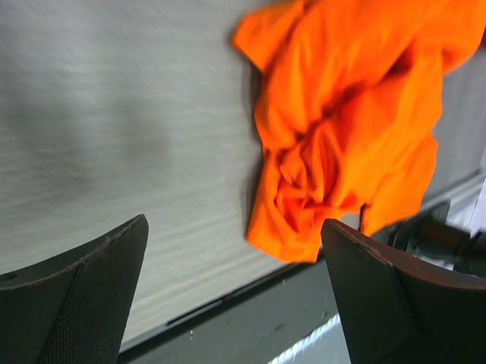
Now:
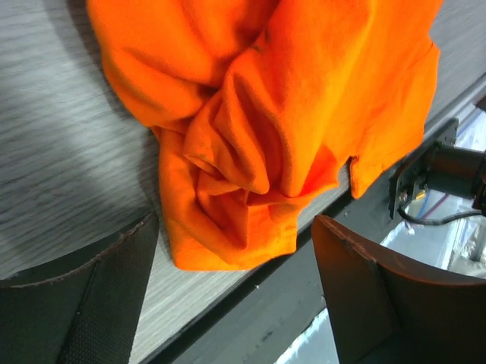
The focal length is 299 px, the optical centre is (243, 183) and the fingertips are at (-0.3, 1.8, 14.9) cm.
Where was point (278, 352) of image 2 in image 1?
[282, 348]
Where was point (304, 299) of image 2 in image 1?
[310, 309]
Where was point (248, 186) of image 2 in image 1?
[312, 194]
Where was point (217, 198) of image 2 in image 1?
[287, 200]
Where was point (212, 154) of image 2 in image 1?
[295, 172]
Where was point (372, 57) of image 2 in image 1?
[392, 138]
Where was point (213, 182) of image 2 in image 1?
[289, 189]
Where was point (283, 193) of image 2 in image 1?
[329, 205]
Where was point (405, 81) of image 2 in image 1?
[411, 160]
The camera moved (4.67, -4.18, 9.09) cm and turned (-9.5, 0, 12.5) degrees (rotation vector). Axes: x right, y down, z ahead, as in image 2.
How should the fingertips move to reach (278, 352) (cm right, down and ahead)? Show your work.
Same point in image 1: (282, 348)
Lens distortion: small
Without the rotation = (282, 348) rotated by (9.5, 0, -12.5) degrees = (307, 277)
Parallax in y = 277 - 352 = -75 px
Pixels from centre = 277 - 183 = 94 px
Depth = (focal length * move down - pixels from centre * move ahead) / parallax = (299 * (-4.18) - 94 * 9.09) / (-75) = (-1249.82 - 854.46) / (-75) = -2104.28 / (-75) = 28.1 cm
Right of the camera ≈ 3.3 cm
Down from the camera ≈ 16.1 cm
From the fingertips = (right, down, depth) - fingertips = (3.3, 16.1, 28.1) - (-0.3, 1.8, 14.9) = (3.6, 14.3, 13.2) cm
Between the fingers? no
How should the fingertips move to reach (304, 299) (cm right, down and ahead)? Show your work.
Same point in image 1: (310, 309)
Lens distortion: small
Without the rotation = (310, 309) rotated by (9.5, 0, -12.5) degrees = (326, 238)
Parallax in y = 238 - 299 = -61 px
Pixels from centre = 238 - 183 = 55 px
Depth = (focal length * move down - pixels from centre * move ahead) / parallax = (299 * (-4.18) - 55 * 9.09) / (-61) = (-1249.82 - 499.95) / (-61) = -1749.77 / (-61) = 28.7 cm
Right of the camera = (x - centre x) * depth / focal length = (304 - 243) * 28.7 / 299 = 5.9 cm
Down from the camera = (y - centre y) * depth / focal length = (299 - 183) * 28.7 / 299 = 11.1 cm
From the fingertips = (right, down, depth) - fingertips = (5.9, 11.1, 28.7) - (-0.3, 1.8, 14.9) = (6.2, 9.3, 13.8) cm
Between the fingers? no
